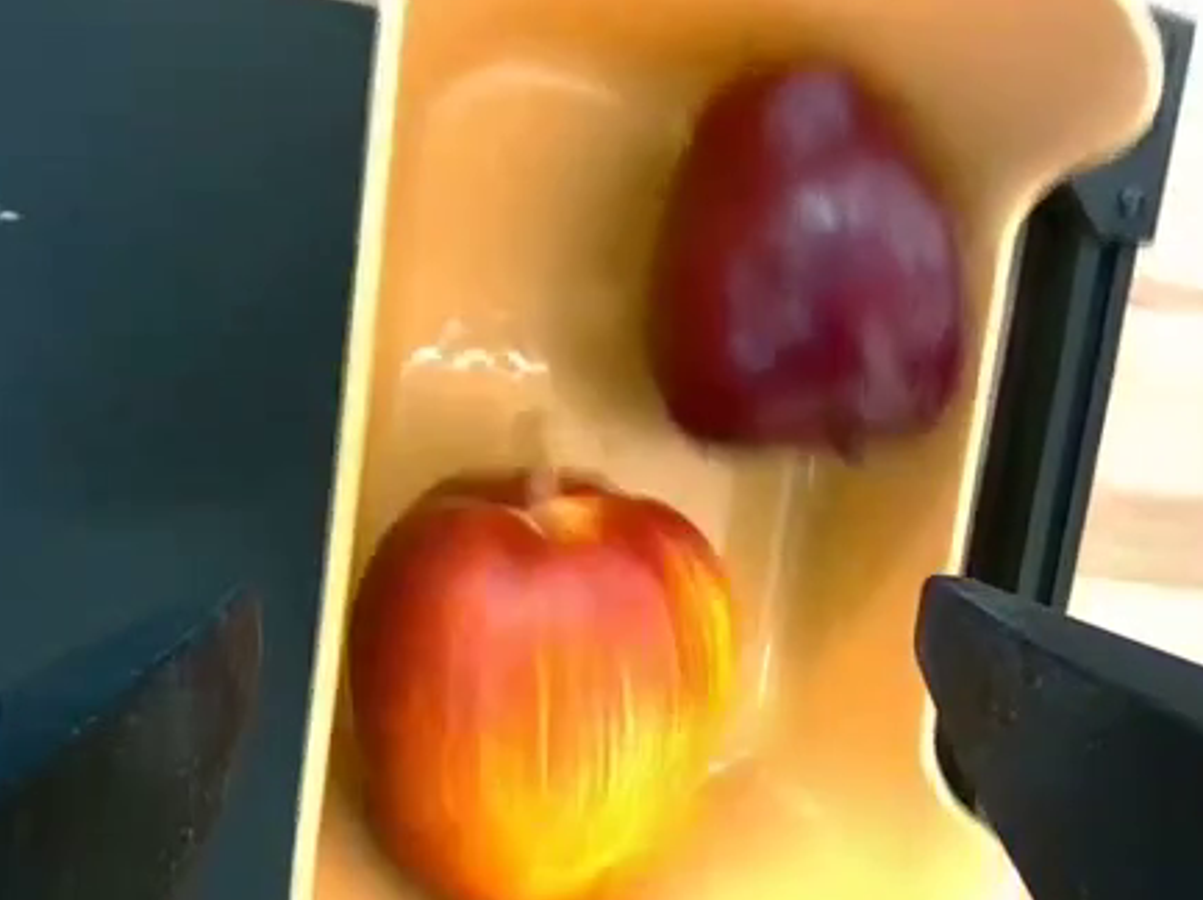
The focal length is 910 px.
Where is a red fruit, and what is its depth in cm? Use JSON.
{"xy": [804, 323], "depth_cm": 18.6}
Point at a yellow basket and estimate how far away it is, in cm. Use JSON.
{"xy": [545, 73], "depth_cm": 22.0}
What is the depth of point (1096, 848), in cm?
8.0
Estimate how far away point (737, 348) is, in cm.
18.7
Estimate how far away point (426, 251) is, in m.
0.217
